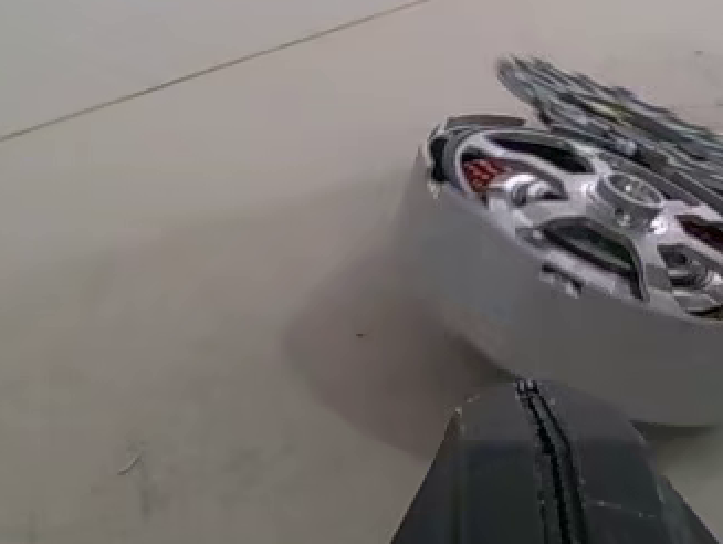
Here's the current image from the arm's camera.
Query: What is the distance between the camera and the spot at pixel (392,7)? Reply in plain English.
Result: Measured from the camera, the spot at pixel (392,7) is 16.0 in away.
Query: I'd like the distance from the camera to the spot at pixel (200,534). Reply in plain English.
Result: Measured from the camera, the spot at pixel (200,534) is 5.8 in away.
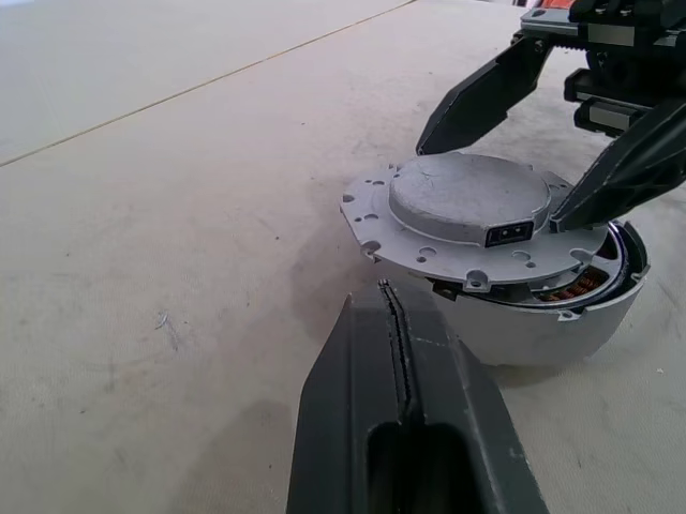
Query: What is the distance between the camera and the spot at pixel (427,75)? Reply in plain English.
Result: Measured from the camera, the spot at pixel (427,75) is 13.3 in away.
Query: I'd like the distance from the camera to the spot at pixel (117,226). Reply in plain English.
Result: Measured from the camera, the spot at pixel (117,226) is 7.8 in away.
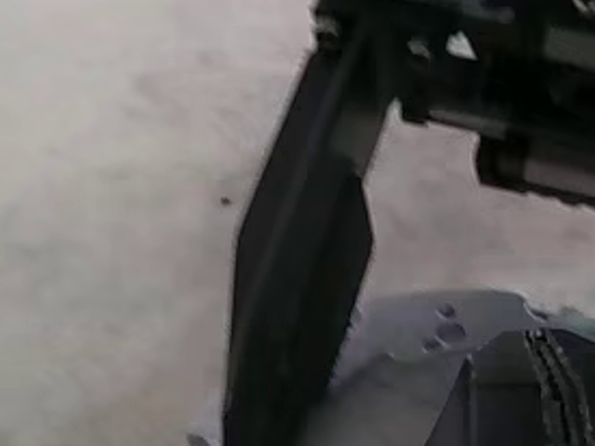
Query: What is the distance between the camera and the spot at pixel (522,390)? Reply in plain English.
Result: Measured from the camera, the spot at pixel (522,390) is 3.0 in away.
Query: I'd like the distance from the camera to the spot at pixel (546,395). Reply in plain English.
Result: Measured from the camera, the spot at pixel (546,395) is 2.9 in away.
